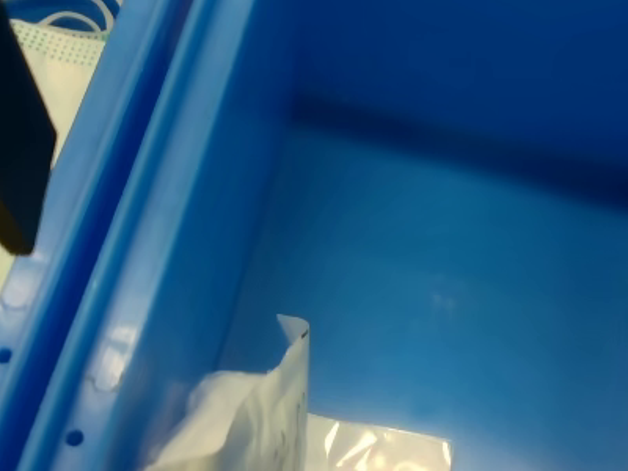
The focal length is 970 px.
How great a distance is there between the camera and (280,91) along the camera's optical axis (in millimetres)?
311

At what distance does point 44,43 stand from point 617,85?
198 mm

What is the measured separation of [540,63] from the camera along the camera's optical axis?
0.308 m

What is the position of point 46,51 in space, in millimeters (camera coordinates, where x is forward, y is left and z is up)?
(348, 94, 65)

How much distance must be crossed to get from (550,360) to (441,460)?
0.175ft

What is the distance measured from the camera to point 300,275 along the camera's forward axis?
327mm

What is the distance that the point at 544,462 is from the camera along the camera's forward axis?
301mm

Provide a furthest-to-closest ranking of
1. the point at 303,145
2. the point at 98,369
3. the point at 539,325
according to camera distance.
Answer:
the point at 303,145 → the point at 539,325 → the point at 98,369

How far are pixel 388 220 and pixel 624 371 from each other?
9.4 cm

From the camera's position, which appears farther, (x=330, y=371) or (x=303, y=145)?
(x=303, y=145)

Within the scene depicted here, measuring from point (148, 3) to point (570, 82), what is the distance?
154 millimetres

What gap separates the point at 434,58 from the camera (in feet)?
1.046

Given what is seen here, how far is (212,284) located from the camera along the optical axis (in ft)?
0.845

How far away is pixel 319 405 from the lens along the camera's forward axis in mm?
303

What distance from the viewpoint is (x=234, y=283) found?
0.303 m

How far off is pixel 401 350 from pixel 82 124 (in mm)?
152

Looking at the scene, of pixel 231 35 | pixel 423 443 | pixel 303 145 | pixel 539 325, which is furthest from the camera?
pixel 303 145

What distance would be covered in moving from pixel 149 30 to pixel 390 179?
0.155 metres

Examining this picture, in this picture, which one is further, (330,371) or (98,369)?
(330,371)

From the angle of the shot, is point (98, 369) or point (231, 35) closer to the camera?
point (98, 369)

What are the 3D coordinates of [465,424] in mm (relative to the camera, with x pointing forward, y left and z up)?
(305, -48, -60)

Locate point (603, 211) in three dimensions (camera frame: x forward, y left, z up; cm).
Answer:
(34.8, -10.5, 0.9)

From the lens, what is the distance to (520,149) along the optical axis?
1.139 ft
